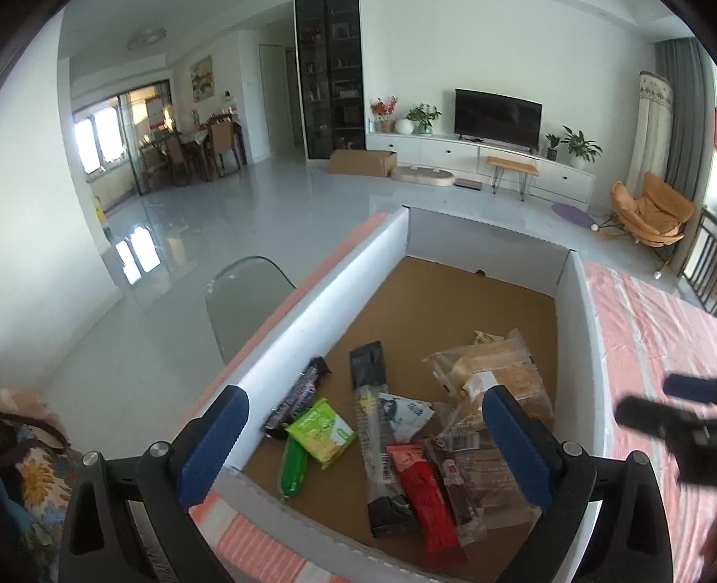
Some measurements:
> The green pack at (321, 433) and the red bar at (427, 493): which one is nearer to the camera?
The red bar, it seems.
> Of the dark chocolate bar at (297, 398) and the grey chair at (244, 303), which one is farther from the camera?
the grey chair
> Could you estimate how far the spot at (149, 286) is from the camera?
Close to 160.8 cm.
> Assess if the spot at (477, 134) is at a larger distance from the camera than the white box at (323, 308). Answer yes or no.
yes
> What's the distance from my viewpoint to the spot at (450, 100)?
Maybe 225.9 cm.
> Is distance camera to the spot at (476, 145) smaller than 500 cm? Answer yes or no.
yes
